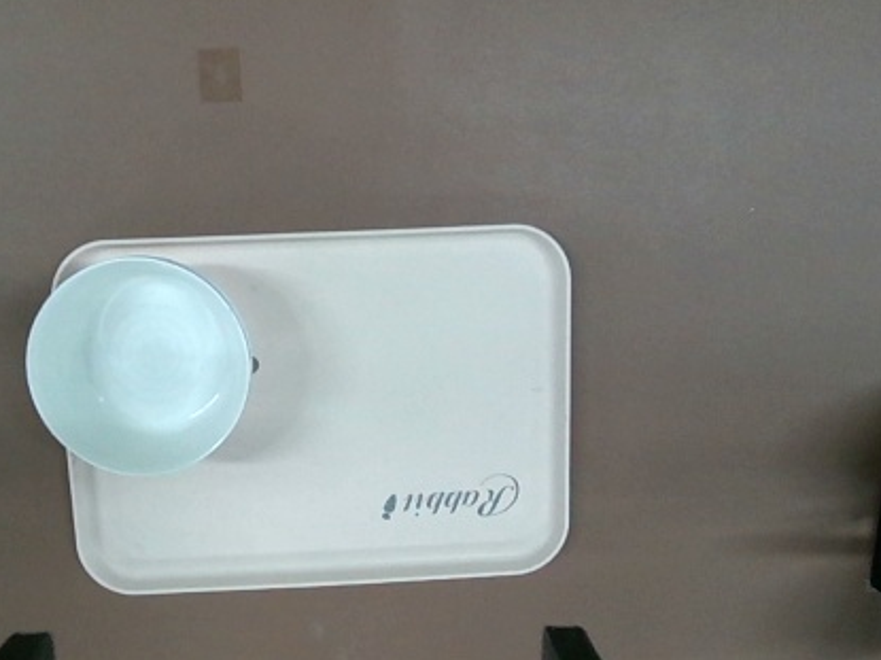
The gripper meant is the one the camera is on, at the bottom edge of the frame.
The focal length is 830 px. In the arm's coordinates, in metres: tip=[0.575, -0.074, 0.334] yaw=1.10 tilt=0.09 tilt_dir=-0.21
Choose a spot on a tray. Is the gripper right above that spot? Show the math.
Tray: pixel (398, 450)
Where the gripper would land: (323, 337)
Gap right in the image ≈ 0.044 m
Gap up in the image ≈ -0.073 m
Image right, in the arm's axes = (cos(yaw), sin(yaw)) = (cos(1.10), sin(1.10)) = (0.454, 0.891)
Image up, in the arm's axes = (-sin(yaw), cos(yaw)) = (-0.891, 0.454)
Move = gap right × image right + gap up × image up = 0.044 × (0.454, 0.891) + (-0.073) × (-0.891, 0.454) = (0.085, 0.006) m
New position = tip + move = (0.575, -0.074) + (0.085, 0.006) = (0.660, -0.068) m
Distance to move = √(0.085² + 0.006²) = 0.085 m
Lined up (within 0.02 m)? 0.085 ≥ 0.02, so no
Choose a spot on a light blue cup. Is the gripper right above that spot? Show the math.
Light blue cup: pixel (139, 346)
Where the gripper would land: (323, 337)
Gap right in the image ≈ -0.108 m
Gap up in the image ≈ 0.000 m
Image right, in the arm's axes = (cos(yaw), sin(yaw)) = (cos(1.10), sin(1.10)) = (0.454, 0.891)
Image up, in the arm's axes = (-sin(yaw), cos(yaw)) = (-0.891, 0.454)
Move = gap right × image right + gap up × image up = -0.108 × (0.454, 0.891) + 0.000 × (-0.891, 0.454) = (-0.049, -0.096) m
New position = tip + move = (0.575, -0.074) + (-0.049, -0.096) = (0.526, -0.170) m
Distance to move = √((-0.049)² + (-0.096)²) = 0.108 m
Lined up (within 0.02 m)? 0.108 ≥ 0.02, so no
